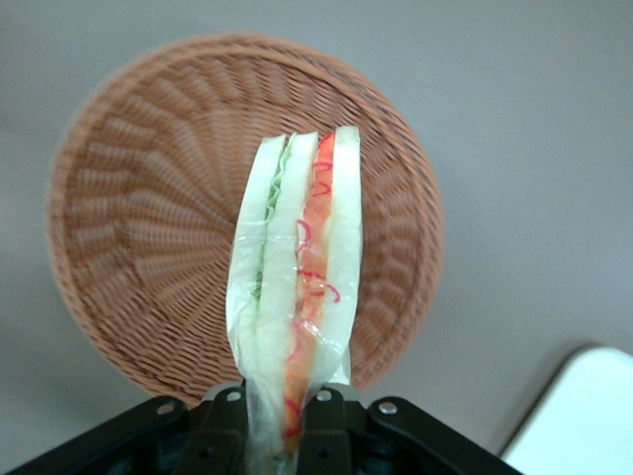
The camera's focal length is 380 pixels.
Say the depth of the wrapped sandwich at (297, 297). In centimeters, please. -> Close to 13.2 cm.
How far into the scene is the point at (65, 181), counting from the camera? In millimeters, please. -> About 274 mm.
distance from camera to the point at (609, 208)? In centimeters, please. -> The depth is 32.7 cm.
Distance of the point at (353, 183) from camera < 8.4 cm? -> No
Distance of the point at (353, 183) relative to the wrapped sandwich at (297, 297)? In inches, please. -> About 2.1 in.
